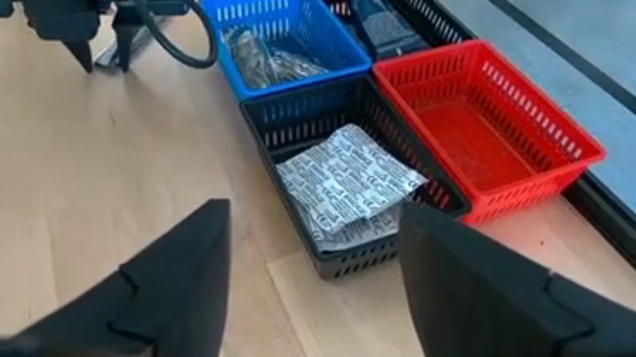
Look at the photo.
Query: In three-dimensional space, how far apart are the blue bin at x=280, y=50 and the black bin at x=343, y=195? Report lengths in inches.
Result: Roughly 7.7 in in a straight line.
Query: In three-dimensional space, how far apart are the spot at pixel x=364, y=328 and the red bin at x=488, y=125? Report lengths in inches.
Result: Roughly 8.9 in in a straight line.
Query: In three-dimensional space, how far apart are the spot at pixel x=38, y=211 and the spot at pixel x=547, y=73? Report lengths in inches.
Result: Roughly 71.8 in in a straight line.
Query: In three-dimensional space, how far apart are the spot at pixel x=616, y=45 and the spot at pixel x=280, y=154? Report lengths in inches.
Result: Roughly 77.4 in in a straight line.
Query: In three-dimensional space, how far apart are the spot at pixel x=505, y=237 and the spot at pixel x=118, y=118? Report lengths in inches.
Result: Roughly 13.1 in in a straight line.
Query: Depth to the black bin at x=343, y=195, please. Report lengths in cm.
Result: The black bin at x=343, y=195 sits about 40.6 cm away.
